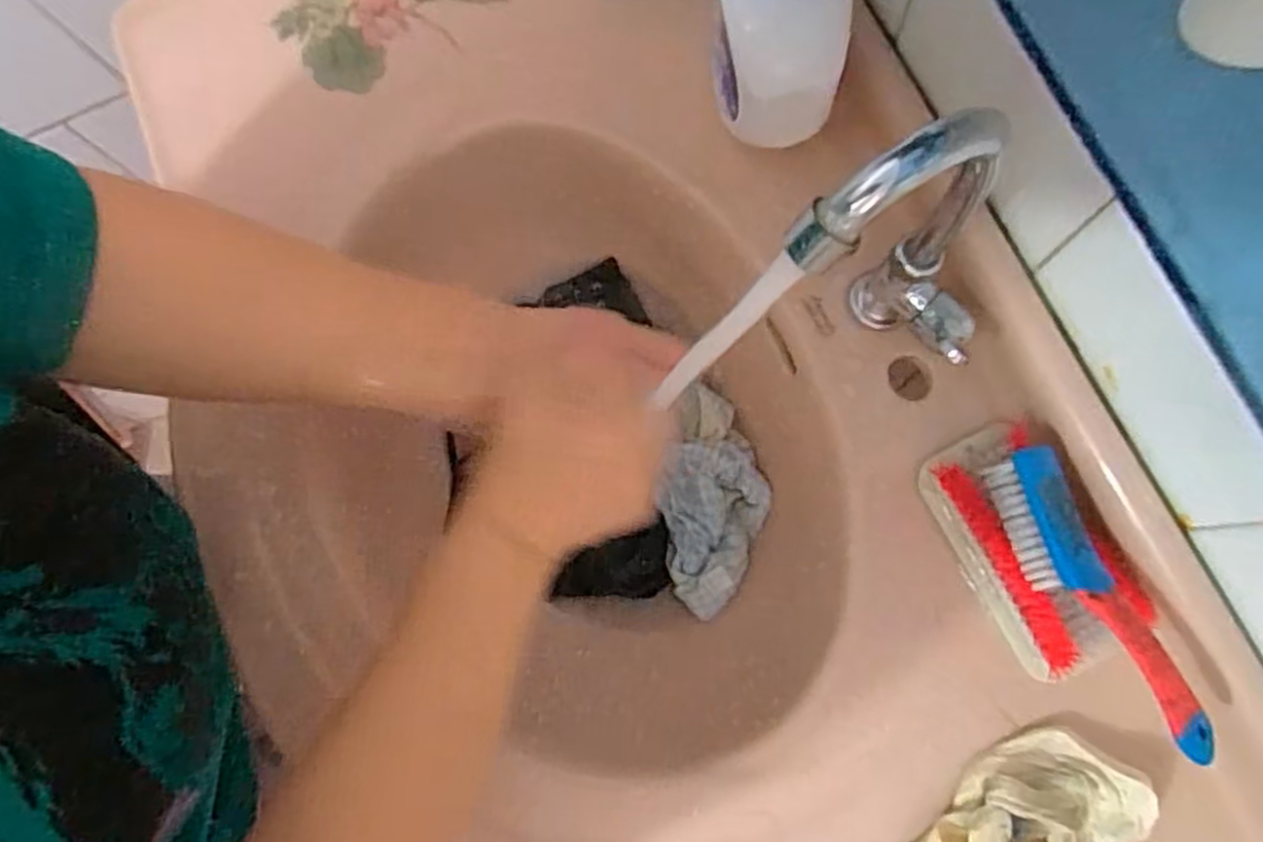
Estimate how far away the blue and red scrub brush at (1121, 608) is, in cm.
36.8
